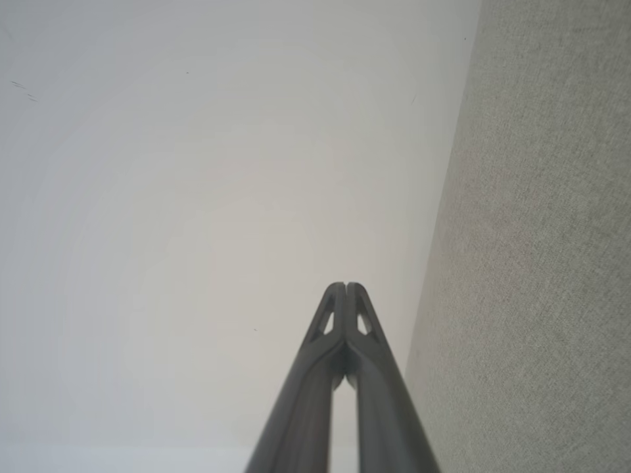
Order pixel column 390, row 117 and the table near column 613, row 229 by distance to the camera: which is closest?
Should be the table near column 613, row 229.
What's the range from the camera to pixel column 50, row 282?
About 576 millimeters.
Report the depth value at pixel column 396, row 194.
The camera is 526 millimeters from pixel column 396, row 194.
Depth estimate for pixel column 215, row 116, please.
Roughly 484 millimeters from the viewpoint.
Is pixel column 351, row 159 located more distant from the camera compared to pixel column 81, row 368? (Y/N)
N.
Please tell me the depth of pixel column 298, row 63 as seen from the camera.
I'd say 456 millimeters.
